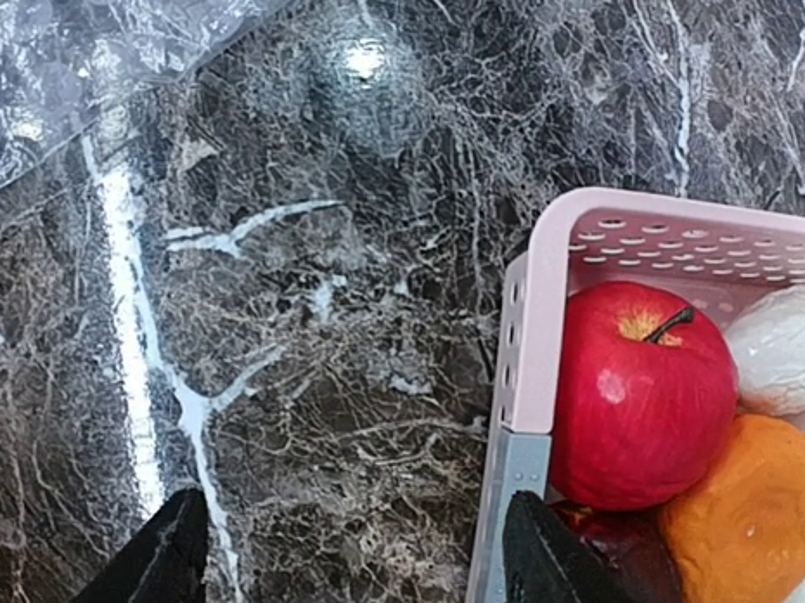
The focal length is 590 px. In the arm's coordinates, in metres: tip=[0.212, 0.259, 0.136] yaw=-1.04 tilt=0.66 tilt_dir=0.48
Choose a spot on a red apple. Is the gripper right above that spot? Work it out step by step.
Red apple: at (650, 389)
Going straight down, the gripper lands at: (346, 430)
Gap right in the image ≈ 0.084 m
Gap up in the image ≈ 0.016 m
Image right, in the arm's axes = (cos(yaw), sin(yaw)) = (cos(-1.04), sin(-1.04)) = (0.506, -0.862)
Image up, in the arm's axes = (-sin(yaw), cos(yaw)) = (0.862, 0.506)
Move = gap right × image right + gap up × image up = 0.084 × (0.506, -0.862) + 0.016 × (0.862, 0.506) = (0.056, -0.064) m
New position = tip + move = (0.212, 0.259) + (0.056, -0.064) = (0.268, 0.195) m
Length of the move = √(0.056² + (-0.064)²) = 0.085 m
Lined up (within 0.02 m)? 0.085 ≥ 0.02, so no
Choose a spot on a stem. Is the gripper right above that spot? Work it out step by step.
Stem: at (684, 316)
Going straight down, the gripper lands at: (346, 430)
Gap right in the image ≈ 0.104 m
Gap up in the image ≈ 0.037 m
Image right, in the arm's axes = (cos(yaw), sin(yaw)) = (cos(-1.04), sin(-1.04)) = (0.506, -0.862)
Image up, in the arm's axes = (-sin(yaw), cos(yaw)) = (0.862, 0.506)
Move = gap right × image right + gap up × image up = 0.104 × (0.506, -0.862) + 0.037 × (0.862, 0.506) = (0.085, -0.071) m
New position = tip + move = (0.212, 0.259) + (0.085, -0.071) = (0.297, 0.188) m
Length of the move = √(0.085² + (-0.071)²) = 0.111 m
Lined up (within 0.02 m)? 0.111 ≥ 0.02, so no
